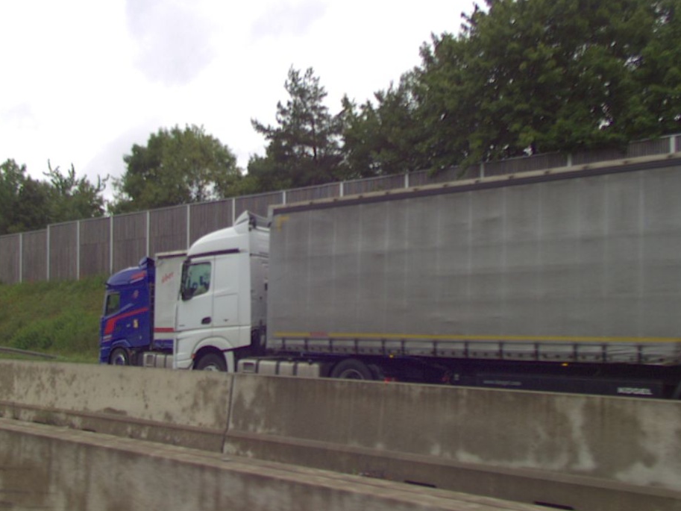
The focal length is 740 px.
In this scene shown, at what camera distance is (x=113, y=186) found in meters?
58.1

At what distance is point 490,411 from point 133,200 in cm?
5019

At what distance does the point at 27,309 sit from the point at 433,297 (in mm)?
44502

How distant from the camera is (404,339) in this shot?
13213 mm

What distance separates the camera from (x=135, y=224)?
50603 mm

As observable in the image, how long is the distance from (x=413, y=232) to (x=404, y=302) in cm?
121

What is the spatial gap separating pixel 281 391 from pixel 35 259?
5534 cm

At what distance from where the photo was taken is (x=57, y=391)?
9.86 m

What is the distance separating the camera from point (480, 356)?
14340mm

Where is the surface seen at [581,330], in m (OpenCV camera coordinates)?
(3.54, 1.10, 11.57)

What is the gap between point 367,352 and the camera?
50.9ft

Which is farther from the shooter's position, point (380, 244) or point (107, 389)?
point (380, 244)

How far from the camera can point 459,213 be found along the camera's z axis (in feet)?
42.2

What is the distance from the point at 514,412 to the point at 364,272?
761cm

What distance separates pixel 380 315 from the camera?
13.5m

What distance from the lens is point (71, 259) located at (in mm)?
54729

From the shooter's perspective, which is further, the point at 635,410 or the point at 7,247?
the point at 7,247

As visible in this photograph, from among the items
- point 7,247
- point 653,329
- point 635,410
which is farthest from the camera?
point 7,247

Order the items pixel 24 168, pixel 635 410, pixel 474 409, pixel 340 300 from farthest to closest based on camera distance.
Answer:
pixel 24 168 → pixel 340 300 → pixel 474 409 → pixel 635 410

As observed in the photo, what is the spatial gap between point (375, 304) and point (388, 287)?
0.39m

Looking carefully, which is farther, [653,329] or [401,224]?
[401,224]

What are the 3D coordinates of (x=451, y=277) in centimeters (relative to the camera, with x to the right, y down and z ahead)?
(183, 36, 1284)

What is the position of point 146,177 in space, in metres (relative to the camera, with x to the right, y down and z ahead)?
(-14.46, -5.62, 54.45)
